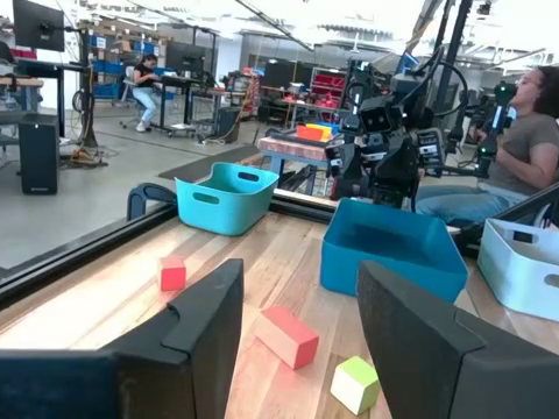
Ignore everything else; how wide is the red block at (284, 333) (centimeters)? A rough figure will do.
roughly 4 cm

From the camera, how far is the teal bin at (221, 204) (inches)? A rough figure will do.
roughly 23 in

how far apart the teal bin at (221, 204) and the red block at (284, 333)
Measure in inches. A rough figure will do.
roughly 11 in

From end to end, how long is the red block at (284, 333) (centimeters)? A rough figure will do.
roughly 6 cm

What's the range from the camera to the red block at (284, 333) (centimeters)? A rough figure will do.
roughly 35 cm

